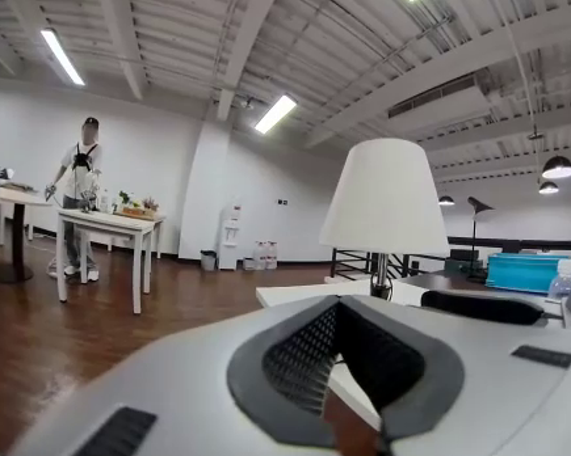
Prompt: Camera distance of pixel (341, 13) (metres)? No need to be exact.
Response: 1.15

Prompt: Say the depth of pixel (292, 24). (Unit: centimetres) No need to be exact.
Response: 140

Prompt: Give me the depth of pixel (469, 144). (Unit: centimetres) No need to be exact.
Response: 229

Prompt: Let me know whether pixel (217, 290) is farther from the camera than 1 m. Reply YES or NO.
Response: YES

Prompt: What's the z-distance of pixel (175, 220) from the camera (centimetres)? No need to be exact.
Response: 336

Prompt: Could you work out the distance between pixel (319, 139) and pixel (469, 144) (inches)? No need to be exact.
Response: 112

